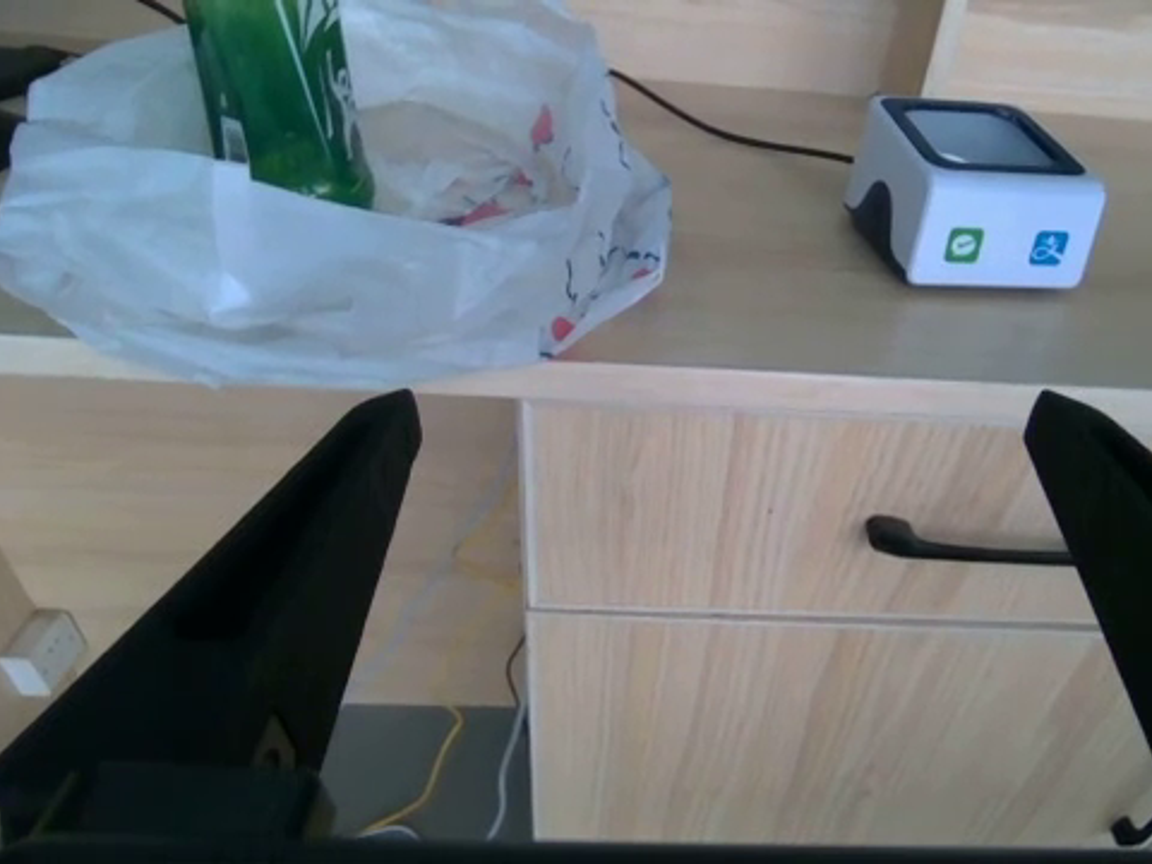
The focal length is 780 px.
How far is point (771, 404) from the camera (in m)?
0.316
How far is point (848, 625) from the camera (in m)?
0.415
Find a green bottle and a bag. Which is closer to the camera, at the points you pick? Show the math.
Green bottle: at (270, 46), depth: about 30.7 cm
Bag: at (226, 279), depth: about 19.4 cm
Depths: 19.4 < 30.7
Closer to the camera: bag
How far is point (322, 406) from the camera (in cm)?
85.5
